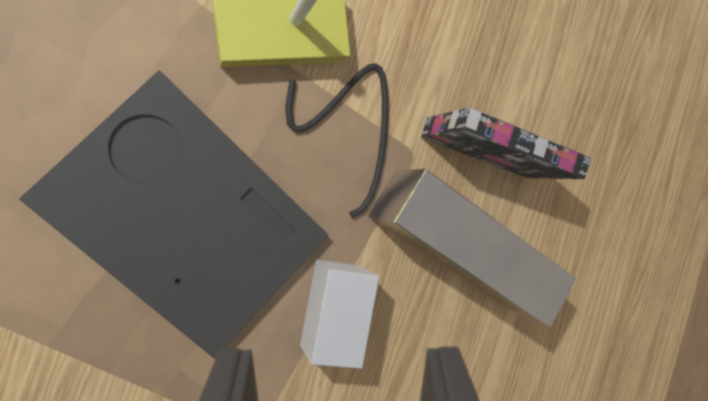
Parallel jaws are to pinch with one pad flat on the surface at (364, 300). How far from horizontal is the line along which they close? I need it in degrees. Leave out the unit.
90
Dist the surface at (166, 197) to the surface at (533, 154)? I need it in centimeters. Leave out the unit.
30
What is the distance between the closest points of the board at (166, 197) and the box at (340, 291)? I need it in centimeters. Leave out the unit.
1
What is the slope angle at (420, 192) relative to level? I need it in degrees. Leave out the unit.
0
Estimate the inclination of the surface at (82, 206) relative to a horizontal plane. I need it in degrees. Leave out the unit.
0
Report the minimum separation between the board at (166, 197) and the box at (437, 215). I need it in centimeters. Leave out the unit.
4
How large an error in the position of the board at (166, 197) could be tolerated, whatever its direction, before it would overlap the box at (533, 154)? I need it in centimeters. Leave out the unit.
13
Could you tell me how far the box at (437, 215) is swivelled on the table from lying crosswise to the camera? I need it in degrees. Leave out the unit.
33
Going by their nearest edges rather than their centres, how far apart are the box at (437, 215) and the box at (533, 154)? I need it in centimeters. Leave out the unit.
4
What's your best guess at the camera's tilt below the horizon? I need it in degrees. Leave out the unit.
72
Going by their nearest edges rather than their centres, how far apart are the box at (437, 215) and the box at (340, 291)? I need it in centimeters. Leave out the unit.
4
